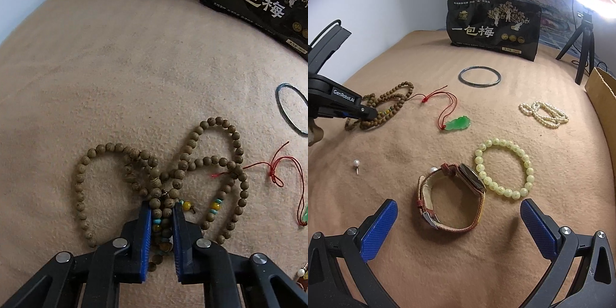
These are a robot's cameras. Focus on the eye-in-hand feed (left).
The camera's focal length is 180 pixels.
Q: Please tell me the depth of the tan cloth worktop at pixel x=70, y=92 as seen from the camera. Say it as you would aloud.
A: five inches
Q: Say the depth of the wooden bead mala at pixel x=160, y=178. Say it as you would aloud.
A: five inches
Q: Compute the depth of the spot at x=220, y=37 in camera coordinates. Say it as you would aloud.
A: seven inches
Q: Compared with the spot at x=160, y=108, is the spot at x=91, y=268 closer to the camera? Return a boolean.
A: true
